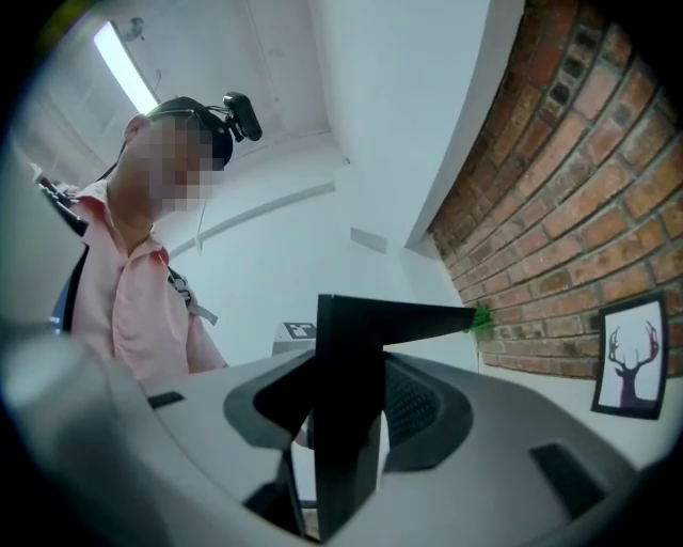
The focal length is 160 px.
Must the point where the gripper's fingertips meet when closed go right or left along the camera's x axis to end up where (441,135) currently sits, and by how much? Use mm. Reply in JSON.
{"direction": "right", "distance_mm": 234}

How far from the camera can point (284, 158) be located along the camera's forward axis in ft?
4.33

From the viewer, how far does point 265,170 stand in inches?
50.51

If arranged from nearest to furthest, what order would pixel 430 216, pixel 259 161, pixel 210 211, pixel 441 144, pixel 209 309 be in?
1. pixel 441 144
2. pixel 430 216
3. pixel 209 309
4. pixel 210 211
5. pixel 259 161

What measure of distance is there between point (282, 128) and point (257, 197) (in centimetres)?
106.3

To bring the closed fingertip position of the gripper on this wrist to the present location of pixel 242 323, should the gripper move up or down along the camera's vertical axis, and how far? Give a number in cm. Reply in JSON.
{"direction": "down", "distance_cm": 25.9}

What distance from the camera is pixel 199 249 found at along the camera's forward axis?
108.5 centimetres

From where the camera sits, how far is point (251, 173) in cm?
129.6

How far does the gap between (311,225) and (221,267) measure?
0.73 metres

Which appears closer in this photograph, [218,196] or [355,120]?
[355,120]

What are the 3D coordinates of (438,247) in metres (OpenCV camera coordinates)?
(0.438, -0.114, 0.724)

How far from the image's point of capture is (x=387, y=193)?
0.72 m

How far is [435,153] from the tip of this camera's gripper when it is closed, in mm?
493

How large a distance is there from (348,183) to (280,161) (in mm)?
849

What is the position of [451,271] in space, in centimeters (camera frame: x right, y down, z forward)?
(47.7, 0.5, 66.8)

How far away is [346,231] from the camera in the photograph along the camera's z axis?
101.7 cm

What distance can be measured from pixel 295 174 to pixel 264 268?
0.84m

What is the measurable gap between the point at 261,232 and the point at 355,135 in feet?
3.01

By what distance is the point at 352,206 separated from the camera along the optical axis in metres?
0.93

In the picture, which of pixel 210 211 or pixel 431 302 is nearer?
pixel 431 302

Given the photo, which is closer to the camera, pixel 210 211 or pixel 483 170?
pixel 483 170

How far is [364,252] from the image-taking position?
0.95 metres

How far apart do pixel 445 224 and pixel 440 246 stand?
0.12 meters

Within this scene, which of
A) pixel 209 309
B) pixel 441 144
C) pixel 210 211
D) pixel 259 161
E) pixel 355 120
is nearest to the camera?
pixel 441 144

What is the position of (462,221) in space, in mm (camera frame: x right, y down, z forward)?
(426, -183, 515)

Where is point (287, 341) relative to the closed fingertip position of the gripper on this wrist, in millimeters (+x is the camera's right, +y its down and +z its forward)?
(-70, 37, 82)

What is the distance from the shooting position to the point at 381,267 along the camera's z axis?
901 millimetres
